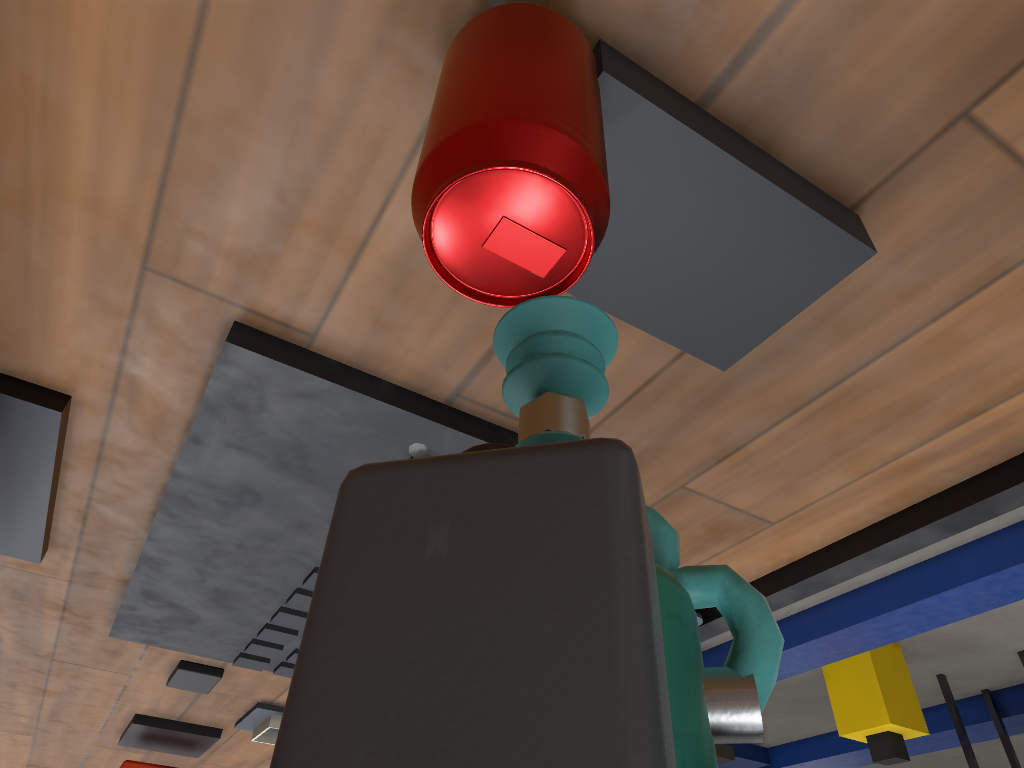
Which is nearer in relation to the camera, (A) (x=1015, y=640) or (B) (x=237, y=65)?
(B) (x=237, y=65)

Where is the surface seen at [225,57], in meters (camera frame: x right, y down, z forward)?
(-0.124, -0.141, 0.292)

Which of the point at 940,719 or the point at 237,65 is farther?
the point at 940,719

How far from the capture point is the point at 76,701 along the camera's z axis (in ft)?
3.465

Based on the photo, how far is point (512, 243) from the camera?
8.47 inches

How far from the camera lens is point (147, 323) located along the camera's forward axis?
16.42 inches

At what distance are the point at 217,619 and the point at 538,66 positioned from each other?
0.700 metres

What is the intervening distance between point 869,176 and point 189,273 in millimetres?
362

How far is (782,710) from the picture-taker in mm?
3883

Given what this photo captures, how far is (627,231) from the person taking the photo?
1.032 feet

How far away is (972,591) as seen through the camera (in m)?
2.370

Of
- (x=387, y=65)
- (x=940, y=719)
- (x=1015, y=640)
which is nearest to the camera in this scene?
(x=387, y=65)

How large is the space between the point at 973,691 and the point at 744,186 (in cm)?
429.7

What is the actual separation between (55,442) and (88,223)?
212 mm

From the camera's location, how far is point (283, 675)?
842 millimetres

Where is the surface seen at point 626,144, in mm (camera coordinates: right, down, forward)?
(48, -100, 282)

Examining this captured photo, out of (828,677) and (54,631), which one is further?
(828,677)

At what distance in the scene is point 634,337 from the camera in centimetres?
40.8

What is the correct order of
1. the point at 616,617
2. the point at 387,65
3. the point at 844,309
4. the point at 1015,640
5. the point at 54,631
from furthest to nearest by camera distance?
the point at 1015,640 → the point at 54,631 → the point at 844,309 → the point at 387,65 → the point at 616,617

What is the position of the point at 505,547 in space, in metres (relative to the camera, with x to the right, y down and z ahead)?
(-0.001, 0.015, 0.061)

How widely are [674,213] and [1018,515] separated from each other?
255.2 cm

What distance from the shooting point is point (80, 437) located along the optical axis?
513mm

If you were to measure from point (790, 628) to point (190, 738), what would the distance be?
248.7cm
